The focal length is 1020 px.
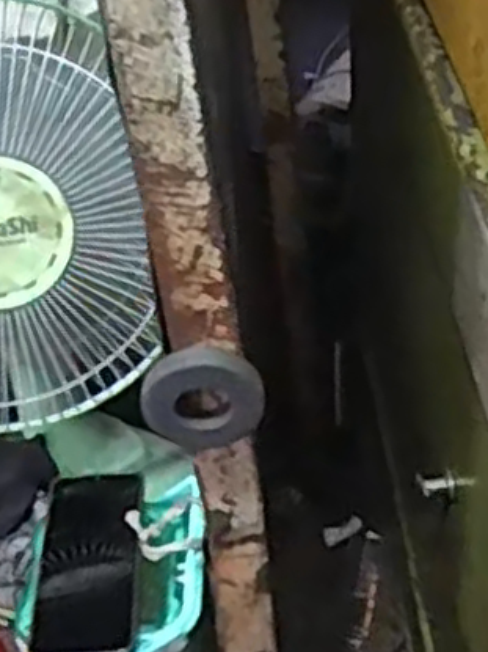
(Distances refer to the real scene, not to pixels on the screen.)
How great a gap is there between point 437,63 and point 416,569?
0.696 metres

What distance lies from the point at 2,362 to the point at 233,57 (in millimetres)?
586

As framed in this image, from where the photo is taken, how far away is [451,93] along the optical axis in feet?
2.742

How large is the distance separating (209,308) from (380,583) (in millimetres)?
980

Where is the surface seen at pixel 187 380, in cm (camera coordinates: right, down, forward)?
(-3.1, 3.0, 56.9)

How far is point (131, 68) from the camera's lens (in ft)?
1.492

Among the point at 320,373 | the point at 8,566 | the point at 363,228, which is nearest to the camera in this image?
the point at 8,566

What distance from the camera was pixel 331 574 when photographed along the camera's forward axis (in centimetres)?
145.1

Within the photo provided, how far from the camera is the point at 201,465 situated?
2.084 ft

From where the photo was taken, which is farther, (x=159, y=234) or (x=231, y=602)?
(x=231, y=602)

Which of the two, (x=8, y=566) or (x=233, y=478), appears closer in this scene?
(x=233, y=478)

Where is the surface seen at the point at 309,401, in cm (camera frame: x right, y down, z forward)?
(9.3, 10.5, 144.9)

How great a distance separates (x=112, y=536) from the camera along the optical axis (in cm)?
97.7

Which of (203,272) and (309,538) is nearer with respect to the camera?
(203,272)

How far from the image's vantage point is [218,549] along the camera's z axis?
27.05 inches

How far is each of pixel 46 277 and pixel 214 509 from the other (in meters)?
0.226

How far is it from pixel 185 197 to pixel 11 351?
329 mm

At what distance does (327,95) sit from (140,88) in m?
1.867

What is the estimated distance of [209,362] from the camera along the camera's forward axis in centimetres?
56.7

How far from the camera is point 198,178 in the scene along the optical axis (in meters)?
0.499

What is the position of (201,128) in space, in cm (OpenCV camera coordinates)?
(-2.0, -9.4, 48.1)

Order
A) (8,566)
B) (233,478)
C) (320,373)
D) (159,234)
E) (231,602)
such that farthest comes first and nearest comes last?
(320,373)
(8,566)
(231,602)
(233,478)
(159,234)

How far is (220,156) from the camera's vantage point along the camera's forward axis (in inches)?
49.60
